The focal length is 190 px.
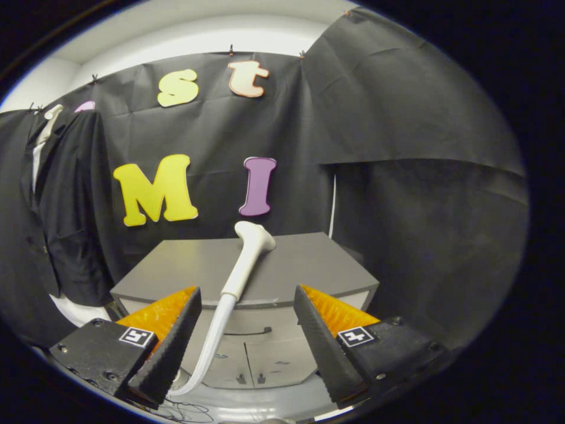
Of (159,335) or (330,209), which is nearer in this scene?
(159,335)

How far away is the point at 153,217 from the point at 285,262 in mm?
624

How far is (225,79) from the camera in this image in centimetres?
61.8

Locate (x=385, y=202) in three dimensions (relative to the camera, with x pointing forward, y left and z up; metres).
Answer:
(0.495, -0.306, 0.033)

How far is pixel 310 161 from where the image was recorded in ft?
2.49

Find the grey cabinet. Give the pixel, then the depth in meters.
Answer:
[305,265], 0.372 meters

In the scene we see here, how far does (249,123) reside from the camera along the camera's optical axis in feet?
2.31

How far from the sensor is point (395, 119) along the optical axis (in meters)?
0.34

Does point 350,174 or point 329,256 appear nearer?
point 329,256

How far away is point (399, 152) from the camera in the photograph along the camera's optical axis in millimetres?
371

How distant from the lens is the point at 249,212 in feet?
2.61

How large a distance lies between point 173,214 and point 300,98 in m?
0.81

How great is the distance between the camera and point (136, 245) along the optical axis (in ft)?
2.17

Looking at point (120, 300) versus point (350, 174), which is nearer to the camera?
point (120, 300)

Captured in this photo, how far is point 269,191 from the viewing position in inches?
31.59

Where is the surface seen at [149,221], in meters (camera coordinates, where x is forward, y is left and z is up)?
(0.667, 0.566, -0.044)

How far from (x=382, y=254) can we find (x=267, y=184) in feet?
1.77

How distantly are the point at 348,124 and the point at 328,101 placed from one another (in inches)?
6.30

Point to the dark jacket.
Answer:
(66, 206)
